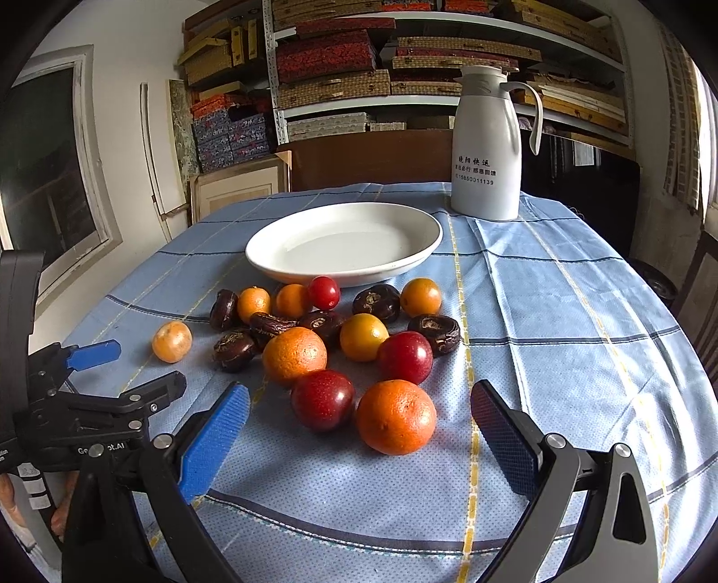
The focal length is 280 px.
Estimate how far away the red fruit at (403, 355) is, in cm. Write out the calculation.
Physical size ≈ 3.7 cm
Endpoints: (378, 351), (432, 361)
Apparent size = √((432 - 378)² + (361 - 351)²) = 55 px
Distance from the camera = focal length · physical size / apparent size = 280 · 3.7 / 55 = 18.8 cm
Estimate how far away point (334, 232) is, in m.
0.427
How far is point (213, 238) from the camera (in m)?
0.500
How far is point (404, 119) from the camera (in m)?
1.136
